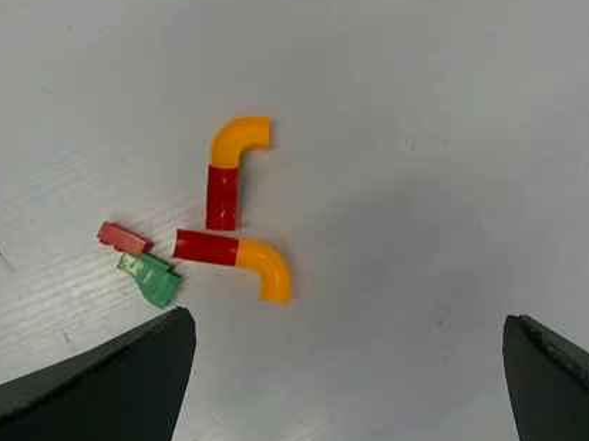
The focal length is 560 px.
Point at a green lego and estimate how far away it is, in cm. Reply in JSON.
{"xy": [158, 282], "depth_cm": 29.7}
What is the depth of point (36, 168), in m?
0.298
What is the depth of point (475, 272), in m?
0.354
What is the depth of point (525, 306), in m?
0.361
